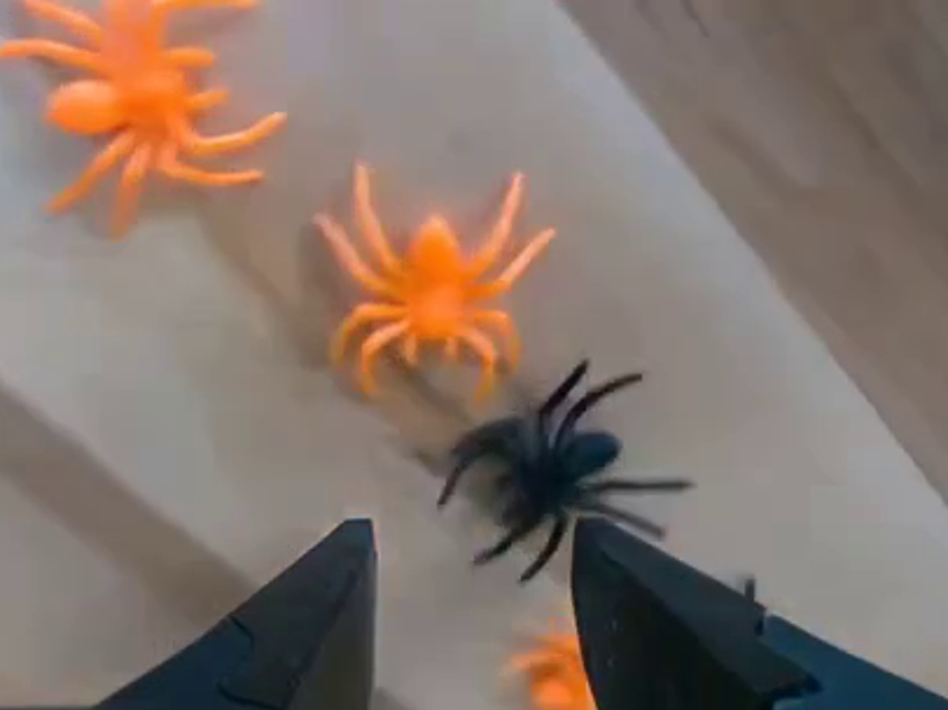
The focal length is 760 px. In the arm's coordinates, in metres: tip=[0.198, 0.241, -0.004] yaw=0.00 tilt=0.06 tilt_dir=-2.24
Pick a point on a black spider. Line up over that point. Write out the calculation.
Black spider: at (552, 456)
Spot straight below the gripper: (483, 524)
Error right in the image ≈ 0.010 m
Error up in the image ≈ 0.011 m
Image right, in the arm's axes = (cos(yaw), sin(yaw)) = (cos(0.00), sin(0.00)) = (1.000, 0.000)
Image up, in the arm's axes = (-sin(yaw), cos(yaw)) = (0.000, 1.000)
Move = error right · image right + error up · image up = 0.010 · (1.000, 0.000) + 0.011 · (0.000, 1.000) = (0.010, 0.011) m
Target = tip + move = (0.198, 0.241) + (0.010, 0.011) = (0.208, 0.252) m
Length of the move = √(0.010² + 0.011²) = 0.015 m
Lined up before moving (within 0.02 m)? 0.015 < 0.02, so yes
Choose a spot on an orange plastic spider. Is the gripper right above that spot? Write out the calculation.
Orange plastic spider: at (143, 103)
Spot straight below the gripper: (483, 524)
Error right in the image ≈ -0.043 m
Error up in the image ≈ 0.059 m
Image right, in the arm's axes = (cos(yaw), sin(yaw)) = (cos(0.00), sin(0.00)) = (1.000, 0.000)
Image up, in the arm's axes = (-sin(yaw), cos(yaw)) = (0.000, 1.000)
Move = error right · image right + error up · image up = -0.043 · (1.000, 0.000) + 0.059 · (0.000, 1.000) = (-0.043, 0.059) m
Target = tip + move = (0.198, 0.241) + (-0.043, 0.059) = (0.155, 0.300) m
Length of the move = √((-0.043)² + 0.059²) = 0.073 m
Lined up (within 0.02 m)? 0.073 ≥ 0.02, so no
